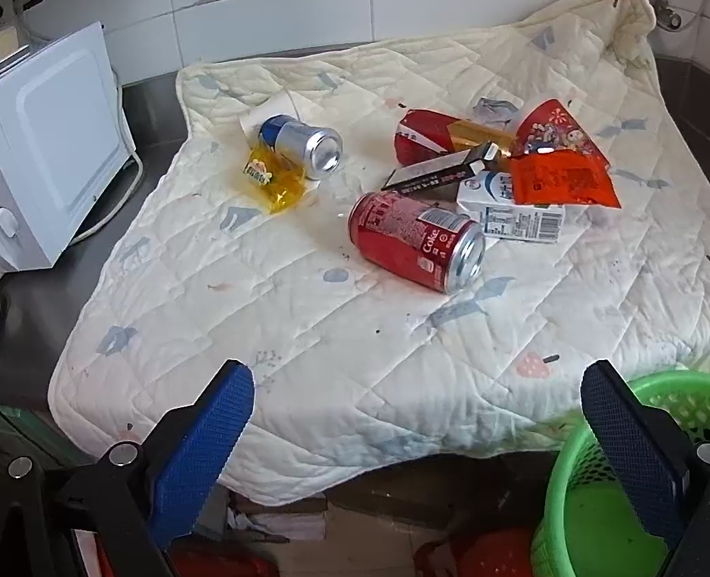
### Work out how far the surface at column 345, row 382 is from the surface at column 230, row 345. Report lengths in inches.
approximately 4.2 inches

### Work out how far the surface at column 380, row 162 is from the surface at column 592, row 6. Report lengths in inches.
approximately 15.2 inches

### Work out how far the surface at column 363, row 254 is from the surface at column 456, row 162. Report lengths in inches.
approximately 5.2 inches

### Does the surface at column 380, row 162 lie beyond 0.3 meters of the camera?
yes

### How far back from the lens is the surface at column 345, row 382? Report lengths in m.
approximately 0.316 meters

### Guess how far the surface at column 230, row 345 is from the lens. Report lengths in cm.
approximately 34.8 centimeters

